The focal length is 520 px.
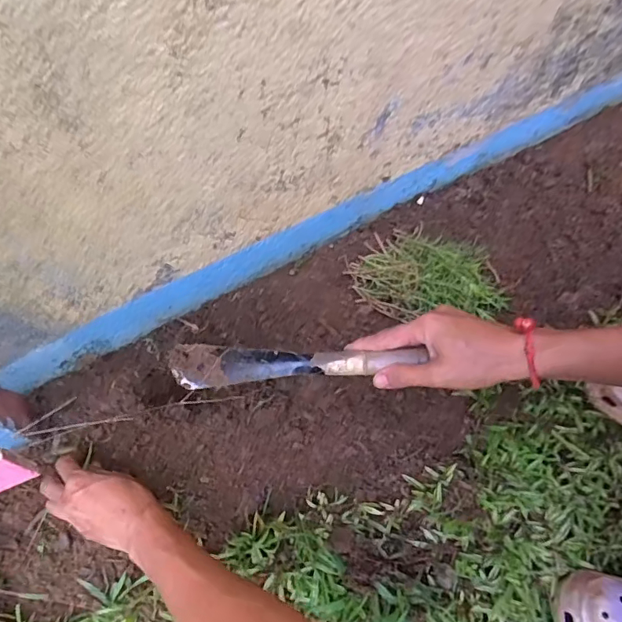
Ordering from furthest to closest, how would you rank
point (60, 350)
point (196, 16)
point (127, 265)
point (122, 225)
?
point (60, 350) → point (127, 265) → point (122, 225) → point (196, 16)

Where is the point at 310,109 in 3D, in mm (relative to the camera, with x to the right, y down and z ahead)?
(-1, -162, 440)

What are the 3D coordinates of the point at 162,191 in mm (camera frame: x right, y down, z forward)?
(-122, -95, 426)

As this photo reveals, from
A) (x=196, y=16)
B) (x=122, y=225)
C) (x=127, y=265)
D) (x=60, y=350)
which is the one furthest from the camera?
(x=60, y=350)

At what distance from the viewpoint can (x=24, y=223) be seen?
0.379 m

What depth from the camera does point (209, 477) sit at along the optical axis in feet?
1.734

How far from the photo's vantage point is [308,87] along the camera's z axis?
1.373ft

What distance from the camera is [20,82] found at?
0.979 feet

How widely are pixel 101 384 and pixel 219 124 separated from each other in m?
0.340

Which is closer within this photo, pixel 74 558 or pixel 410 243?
pixel 74 558

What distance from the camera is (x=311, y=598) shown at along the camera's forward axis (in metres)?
0.458

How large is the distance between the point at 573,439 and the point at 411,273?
0.793 feet

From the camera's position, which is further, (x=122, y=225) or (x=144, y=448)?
(x=144, y=448)

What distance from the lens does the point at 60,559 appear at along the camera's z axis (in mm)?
487

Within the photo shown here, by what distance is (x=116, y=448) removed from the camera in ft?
1.744

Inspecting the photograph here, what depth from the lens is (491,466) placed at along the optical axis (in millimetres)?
514

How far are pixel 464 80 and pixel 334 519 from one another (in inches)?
17.29

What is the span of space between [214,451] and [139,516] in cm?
12.8

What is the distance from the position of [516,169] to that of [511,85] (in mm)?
146

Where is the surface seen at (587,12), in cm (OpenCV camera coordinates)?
(26.4, -28.3, 54.0)

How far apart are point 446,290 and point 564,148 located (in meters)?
0.298

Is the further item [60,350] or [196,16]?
[60,350]

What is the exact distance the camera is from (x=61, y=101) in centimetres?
32.1
